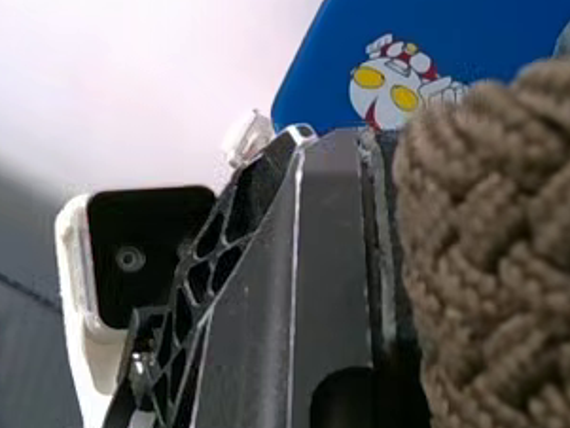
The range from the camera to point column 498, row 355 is 67 millimetres.
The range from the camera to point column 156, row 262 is 224 millimetres.
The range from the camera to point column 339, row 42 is 635 millimetres.
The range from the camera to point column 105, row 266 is 221 millimetres.
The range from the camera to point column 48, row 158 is 1021 millimetres.
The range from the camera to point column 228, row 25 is 816 millimetres.
